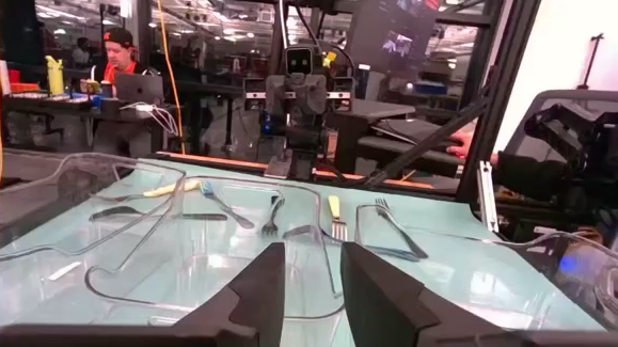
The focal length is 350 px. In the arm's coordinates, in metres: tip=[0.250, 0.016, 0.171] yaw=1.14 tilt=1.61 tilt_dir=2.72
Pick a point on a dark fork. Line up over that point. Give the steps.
Dark fork: pixel (270, 230)
Where the gripper would land: below the image
Gap right in the image: about -0.006 m
Gap up in the image: about 0.411 m
Image right, in the arm's axes = (cos(yaw), sin(yaw)) = (cos(1.14), sin(1.14)) = (0.418, 0.909)
Image up, in the arm's axes = (-sin(yaw), cos(yaw)) = (-0.909, 0.418)
Move = gap right * image right + gap up * image up = -0.006 * (0.418, 0.909) + 0.411 * (-0.909, 0.418) = (-0.376, 0.166) m
Goal = tip + move = (0.250, 0.016) + (-0.376, 0.166) = (-0.126, 0.182) m
Distance to move = sqrt((-0.376)^2 + 0.166^2) = 0.411 m
Lined up before the move (within 0.02 m)? 0.411 >= 0.02, so no
